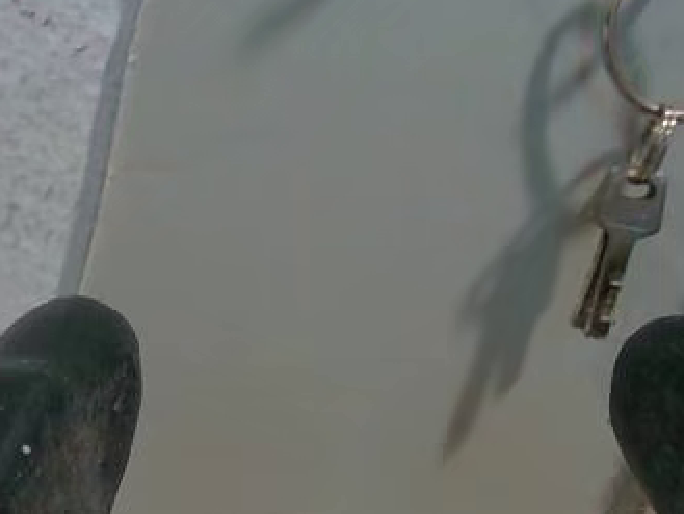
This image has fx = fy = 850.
Does the surface at (539, 213) sit beyond the 30 centimetres mark from the camera?
No

Can you tell how far the surface at (325, 410) is from the camera in centimetres? Digits only.
20.2

At what distance from the camera does the surface at (250, 483) appear in centimetres? Digits only.
20.4

The surface at (109, 59) further away than the surface at (450, 394)?
No

Checking: how far is the surface at (250, 483) from the surface at (325, 410) in centimetres? Digits only.
2.6

how far away is the surface at (159, 267) from the camera in this shot
(in centimetres) Digits only.
17.8

How far from the camera would you say the surface at (190, 7) is in centimetres? Digits only.
16.3

